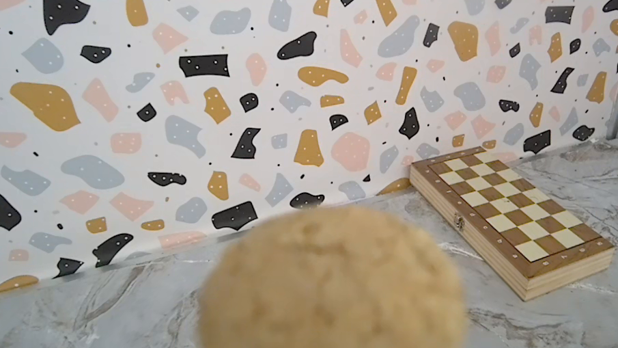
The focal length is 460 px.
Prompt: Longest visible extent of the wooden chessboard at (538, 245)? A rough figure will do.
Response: It's 10 in long.

